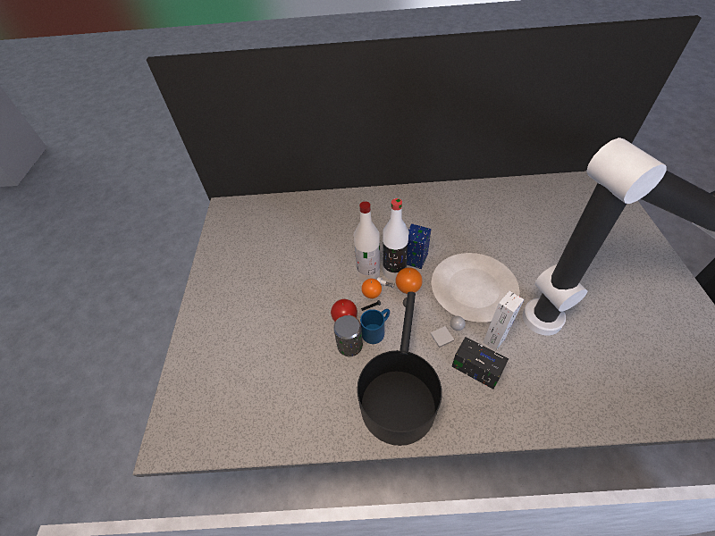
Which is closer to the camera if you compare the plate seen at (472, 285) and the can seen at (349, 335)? The can.
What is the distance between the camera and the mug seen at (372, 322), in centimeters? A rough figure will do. 117 cm.
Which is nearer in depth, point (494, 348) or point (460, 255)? Point (494, 348).
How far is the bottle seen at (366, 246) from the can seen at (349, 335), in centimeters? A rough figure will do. 27 cm.
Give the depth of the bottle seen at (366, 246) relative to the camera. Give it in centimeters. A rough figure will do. 114 cm.
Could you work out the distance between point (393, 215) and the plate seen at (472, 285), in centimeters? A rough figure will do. 36 cm.
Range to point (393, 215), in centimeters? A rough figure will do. 109 cm.
